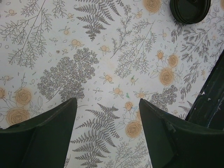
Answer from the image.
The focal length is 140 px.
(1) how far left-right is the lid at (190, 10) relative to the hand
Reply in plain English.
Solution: Approximately 19 cm to the right.
